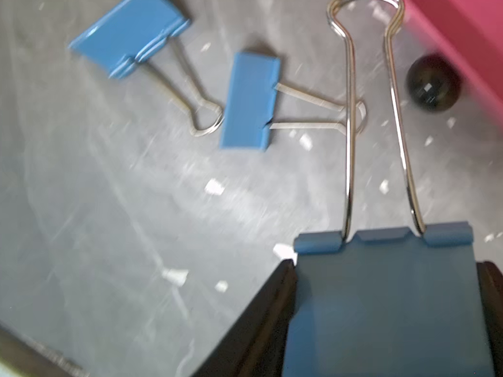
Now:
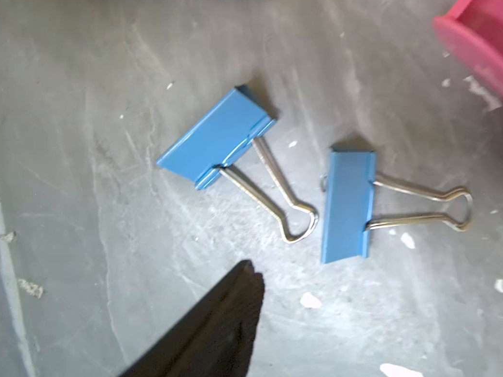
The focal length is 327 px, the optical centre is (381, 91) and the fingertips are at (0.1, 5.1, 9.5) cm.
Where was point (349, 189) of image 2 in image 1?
[251, 88]
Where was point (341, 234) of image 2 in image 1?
[240, 126]
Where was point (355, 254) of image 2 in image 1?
[253, 146]
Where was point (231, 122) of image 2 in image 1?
[143, 17]
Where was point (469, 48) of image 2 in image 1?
out of view
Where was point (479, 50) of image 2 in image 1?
out of view
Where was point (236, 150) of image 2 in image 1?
[150, 46]
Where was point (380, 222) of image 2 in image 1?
[281, 122]
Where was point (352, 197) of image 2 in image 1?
[253, 95]
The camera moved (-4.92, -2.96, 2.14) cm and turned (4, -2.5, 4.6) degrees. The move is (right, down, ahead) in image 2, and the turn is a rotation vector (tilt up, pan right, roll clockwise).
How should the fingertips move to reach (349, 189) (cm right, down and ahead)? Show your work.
In image 1: (251, 88)
Lens distortion: small
Corrected for the turn = (251, 88) rotated by (-4, 2.5, -4.6) degrees = (268, 120)
Disparity in x = 268 - 349 = -81 px
Pixels from centre = 268 - 381 = -113 px
Depth = (focal length * move right - pixels from centre * move ahead) / disparity = (327 * (-4.92) - (-113) * 2.14) / (-81) = (-1608.84 - (-241.82)) / (-81) = -1367.02 / (-81) = 16.9 cm
Right of the camera ~ -1.7 cm
Down from the camera ~ 4.7 cm
Offset = (right, down, depth) - fingertips = (-1.7, 4.7, 16.9) - (0.1, 5.1, 9.5) = (-1.8, -0.4, 7.4) cm
Is that point where the fingertips would close? no
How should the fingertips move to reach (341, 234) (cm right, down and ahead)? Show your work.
In image 1: (240, 126)
Lens distortion: small
Corrected for the turn = (240, 126) rotated by (-4, 2.5, -4.6) degrees = (259, 159)
Disparity in x = 259 - 341 = -82 px
Pixels from centre = 259 - 381 = -122 px
Depth = (focal length * move right - pixels from centre * move ahead) / disparity = (327 * (-4.92) - (-122) * 2.14) / (-82) = (-1608.84 - (-261.08)) / (-82) = -1347.76 / (-82) = 16.4 cm
Right of the camera ~ -2.1 cm
Down from the camera ~ 6.7 cm
Offset = (right, down, depth) - fingertips = (-2.1, 6.7, 16.4) - (0.1, 5.1, 9.5) = (-2.2, 1.6, 6.9) cm
Is that point where the fingertips would close? no
